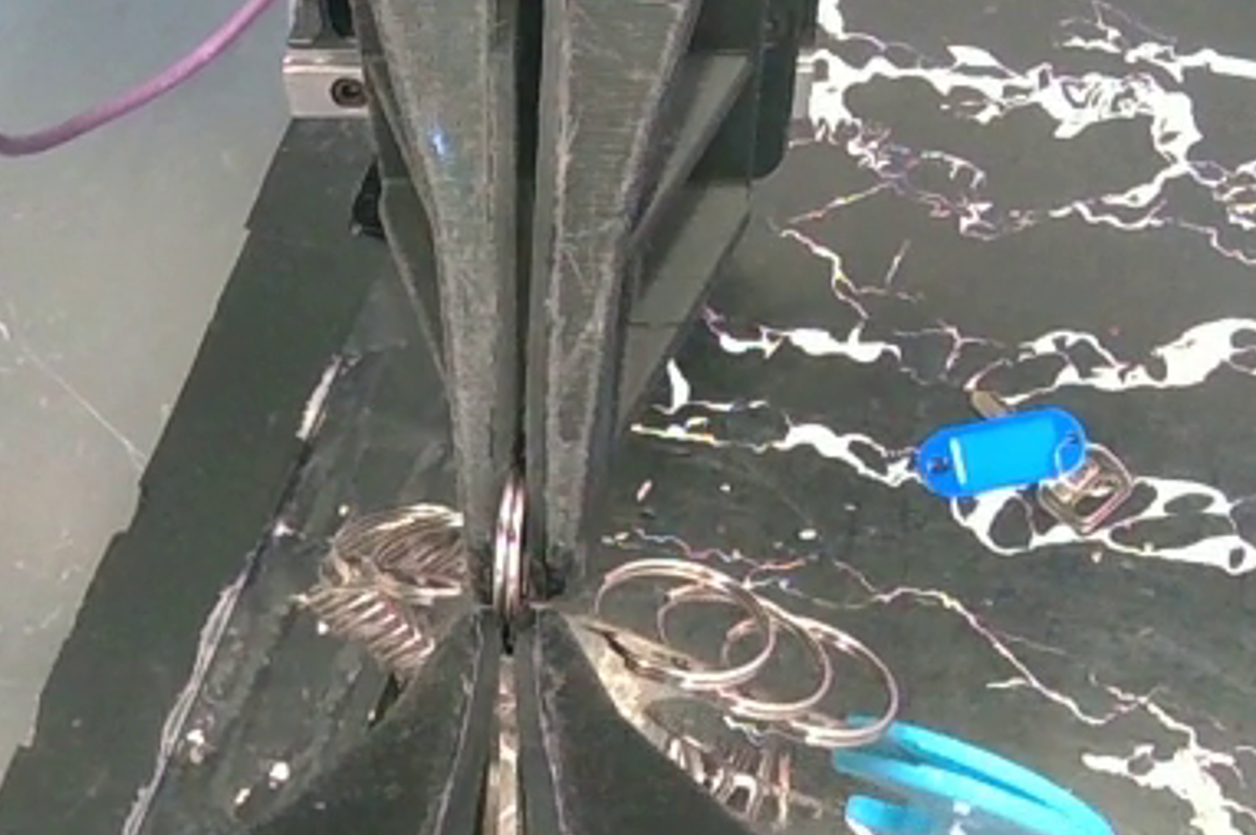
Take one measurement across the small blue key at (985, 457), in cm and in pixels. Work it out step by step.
Real span ≈ 4.9 cm
Edge pixels: (919, 471), (1083, 437)
Apparent span = √((1083 - 919)² + (471 - 437)²) = 167 px
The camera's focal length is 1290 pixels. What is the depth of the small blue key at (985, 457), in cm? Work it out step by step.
Distance = focal length · real span / apparent span = 1290 · 4.9 / 167 = 37.9 cm
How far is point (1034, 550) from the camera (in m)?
0.383
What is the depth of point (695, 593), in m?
0.405
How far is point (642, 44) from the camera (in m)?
0.134
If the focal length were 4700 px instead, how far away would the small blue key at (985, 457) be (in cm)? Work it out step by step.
Distance = focal length · real span / apparent span = 4700 · 4.9 / 167 = 137.9 cm
